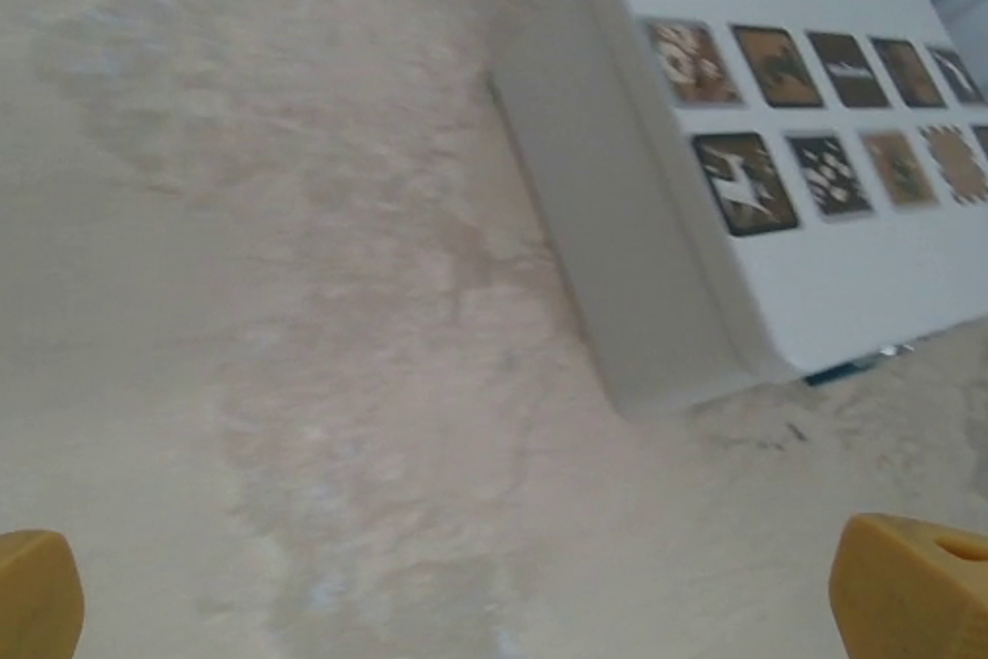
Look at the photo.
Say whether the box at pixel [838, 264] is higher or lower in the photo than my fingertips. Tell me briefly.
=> The box at pixel [838, 264] is higher in the photo.
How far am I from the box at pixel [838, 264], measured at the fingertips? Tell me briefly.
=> Roughly 22.5 centimetres.
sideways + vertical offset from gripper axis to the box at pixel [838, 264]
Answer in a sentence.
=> Go 13.8 centimetres to the right and 4.0 centimetres down.
